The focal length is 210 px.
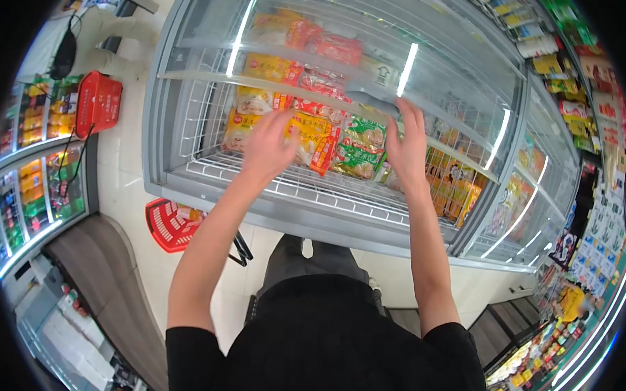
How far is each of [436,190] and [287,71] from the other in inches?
34.02

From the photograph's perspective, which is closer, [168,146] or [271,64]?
[168,146]

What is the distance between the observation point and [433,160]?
989 millimetres

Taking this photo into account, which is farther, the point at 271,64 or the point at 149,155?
the point at 271,64

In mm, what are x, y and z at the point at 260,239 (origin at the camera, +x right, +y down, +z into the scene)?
(-356, 302, 1399)

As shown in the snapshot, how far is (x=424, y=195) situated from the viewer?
0.323 m

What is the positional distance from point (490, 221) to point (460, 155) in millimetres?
597

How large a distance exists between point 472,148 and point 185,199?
133.6 cm

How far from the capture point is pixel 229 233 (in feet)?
1.023

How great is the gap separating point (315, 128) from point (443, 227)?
0.643 metres

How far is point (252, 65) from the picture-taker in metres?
0.718

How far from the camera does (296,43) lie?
67.5cm

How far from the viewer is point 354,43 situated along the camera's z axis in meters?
0.736

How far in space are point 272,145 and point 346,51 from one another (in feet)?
2.283

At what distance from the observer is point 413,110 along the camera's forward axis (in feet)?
1.011

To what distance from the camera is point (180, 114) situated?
47.2 centimetres

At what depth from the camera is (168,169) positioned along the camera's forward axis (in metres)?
0.499

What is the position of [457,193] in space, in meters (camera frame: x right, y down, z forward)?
(0.625, -0.015, 0.767)

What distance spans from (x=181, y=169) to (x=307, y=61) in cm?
61.5

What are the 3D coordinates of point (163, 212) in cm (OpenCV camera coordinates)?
(-92.9, 9.9, 107.1)
